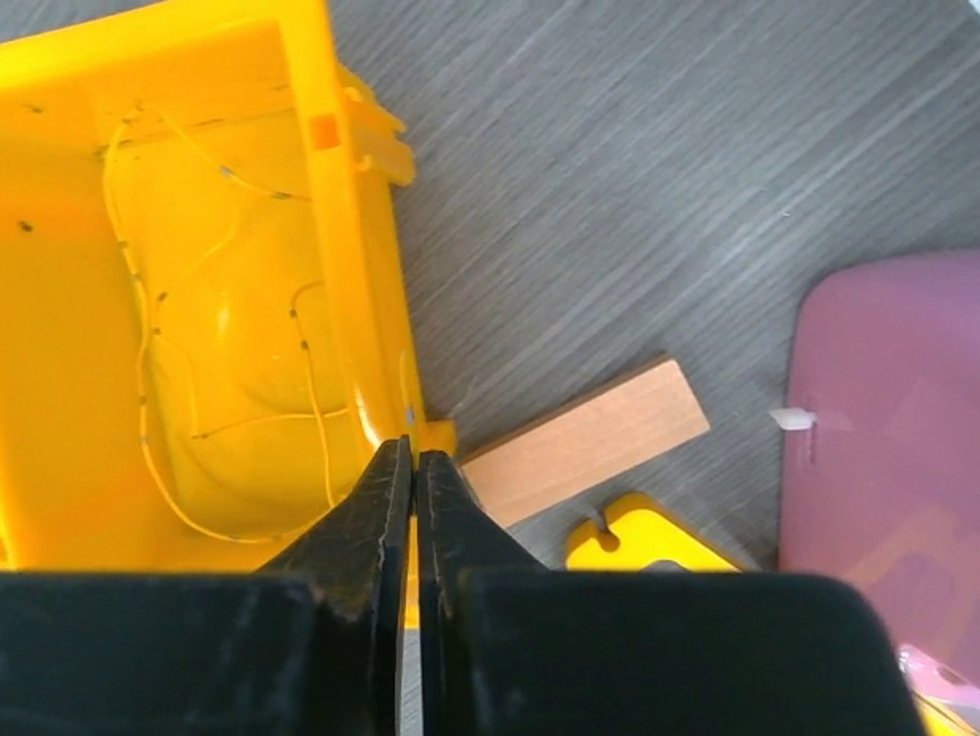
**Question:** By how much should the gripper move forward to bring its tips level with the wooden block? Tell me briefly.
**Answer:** Roughly 0.043 m ahead of the tips.

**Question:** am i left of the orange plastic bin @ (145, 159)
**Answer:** No

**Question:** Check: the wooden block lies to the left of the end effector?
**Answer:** No

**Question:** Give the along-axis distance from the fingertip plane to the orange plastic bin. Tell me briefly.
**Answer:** Something like 0.124 m.

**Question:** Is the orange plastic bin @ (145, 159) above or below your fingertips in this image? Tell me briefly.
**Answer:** The orange plastic bin @ (145, 159) appears above the fingertips in the image.

